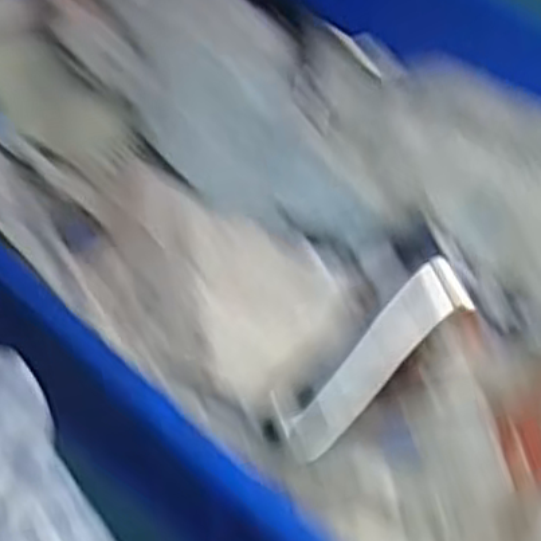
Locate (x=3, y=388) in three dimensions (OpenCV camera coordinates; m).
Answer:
(-0.096, 0.043, 0.347)

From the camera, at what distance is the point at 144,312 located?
53.6 centimetres

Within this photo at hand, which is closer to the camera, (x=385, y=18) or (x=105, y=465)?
(x=105, y=465)

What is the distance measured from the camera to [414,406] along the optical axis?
496mm

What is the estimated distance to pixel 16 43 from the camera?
623 millimetres

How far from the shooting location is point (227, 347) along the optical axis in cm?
52.2

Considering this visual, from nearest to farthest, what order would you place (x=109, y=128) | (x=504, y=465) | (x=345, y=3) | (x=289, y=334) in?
1. (x=504, y=465)
2. (x=289, y=334)
3. (x=109, y=128)
4. (x=345, y=3)

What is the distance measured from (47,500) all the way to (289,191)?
0.952 feet

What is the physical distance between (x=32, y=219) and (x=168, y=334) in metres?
0.099

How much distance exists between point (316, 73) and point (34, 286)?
274 mm

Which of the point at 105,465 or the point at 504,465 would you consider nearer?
the point at 504,465

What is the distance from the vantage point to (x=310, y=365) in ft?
1.728

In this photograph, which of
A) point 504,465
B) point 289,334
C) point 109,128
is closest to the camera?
point 504,465

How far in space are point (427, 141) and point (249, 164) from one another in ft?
0.404

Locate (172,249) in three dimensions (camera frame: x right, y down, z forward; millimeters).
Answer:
(-55, -12, 542)

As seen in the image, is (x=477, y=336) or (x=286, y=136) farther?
(x=286, y=136)

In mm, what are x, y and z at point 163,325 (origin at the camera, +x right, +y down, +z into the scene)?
(-59, 31, 532)

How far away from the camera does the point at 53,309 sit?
18.63 inches

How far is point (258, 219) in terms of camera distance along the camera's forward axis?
1.872 ft

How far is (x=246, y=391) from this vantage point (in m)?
0.514

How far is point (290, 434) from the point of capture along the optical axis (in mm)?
505

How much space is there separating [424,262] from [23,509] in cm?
32.8

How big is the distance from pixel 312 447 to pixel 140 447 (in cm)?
11.1
